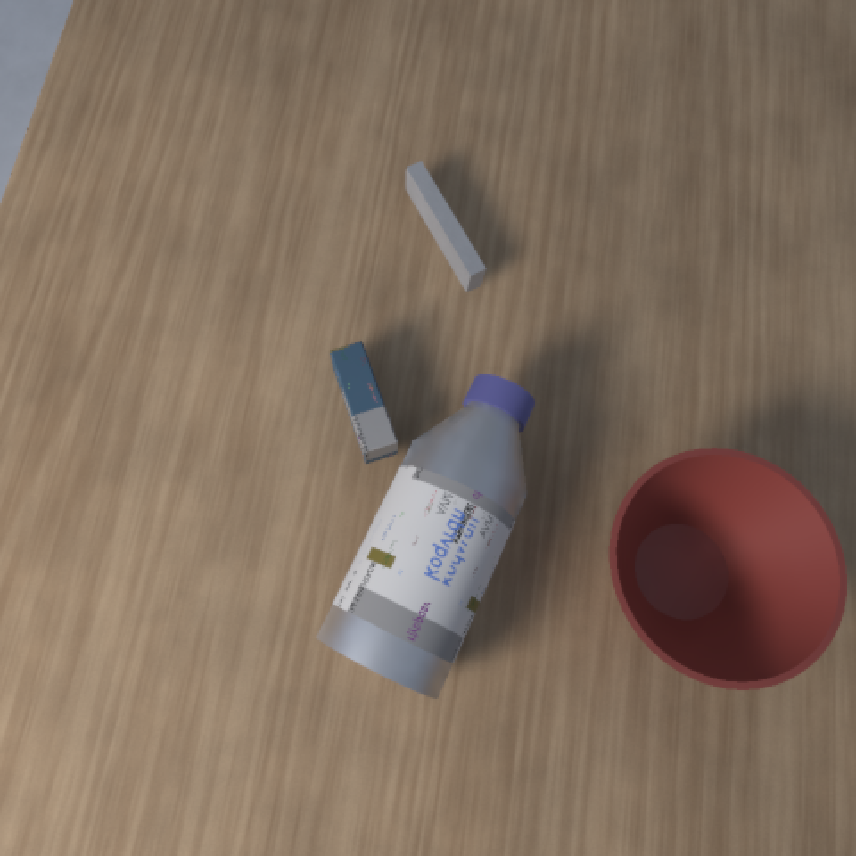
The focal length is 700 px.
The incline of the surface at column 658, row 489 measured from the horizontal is 63°.
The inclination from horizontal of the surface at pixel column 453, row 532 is 10°.
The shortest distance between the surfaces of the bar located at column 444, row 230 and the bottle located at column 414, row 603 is 5.7 centimeters.
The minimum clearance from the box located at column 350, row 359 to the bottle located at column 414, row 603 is 0.6 centimeters.
